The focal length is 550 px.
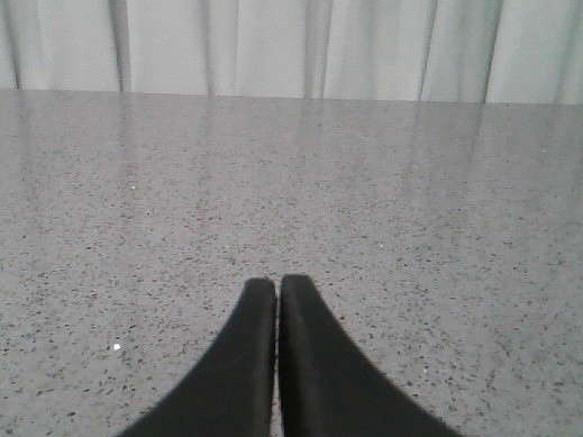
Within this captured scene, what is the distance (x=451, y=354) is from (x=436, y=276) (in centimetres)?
7.4

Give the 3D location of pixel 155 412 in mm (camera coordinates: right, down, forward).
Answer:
(-17, 24, 71)

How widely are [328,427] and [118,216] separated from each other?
0.367 meters

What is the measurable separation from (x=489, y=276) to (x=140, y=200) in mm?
260

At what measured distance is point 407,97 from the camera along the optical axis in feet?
2.507

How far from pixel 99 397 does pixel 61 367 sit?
0.095ft

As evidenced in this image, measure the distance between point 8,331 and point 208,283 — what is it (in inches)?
4.29

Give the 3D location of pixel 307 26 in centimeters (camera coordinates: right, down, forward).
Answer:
(2.0, -25.1, 71.6)

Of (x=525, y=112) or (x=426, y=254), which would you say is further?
(x=525, y=112)

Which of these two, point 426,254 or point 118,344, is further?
point 426,254

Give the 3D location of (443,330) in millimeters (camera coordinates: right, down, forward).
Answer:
(82, 61, 312)

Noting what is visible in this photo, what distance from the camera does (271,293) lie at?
110 mm

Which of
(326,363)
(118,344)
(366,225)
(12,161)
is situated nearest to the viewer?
(326,363)

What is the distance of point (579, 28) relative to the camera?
2.426ft

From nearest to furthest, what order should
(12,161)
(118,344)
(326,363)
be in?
(326,363)
(118,344)
(12,161)

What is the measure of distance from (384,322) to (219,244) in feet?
0.415

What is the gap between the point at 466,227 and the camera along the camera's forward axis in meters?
0.425

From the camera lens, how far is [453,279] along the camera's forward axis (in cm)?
35.8

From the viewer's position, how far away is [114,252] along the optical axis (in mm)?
363

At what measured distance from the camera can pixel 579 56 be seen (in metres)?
0.759

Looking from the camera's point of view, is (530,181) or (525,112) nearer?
(530,181)

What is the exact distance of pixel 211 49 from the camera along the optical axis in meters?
0.724

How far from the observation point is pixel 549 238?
0.417 meters
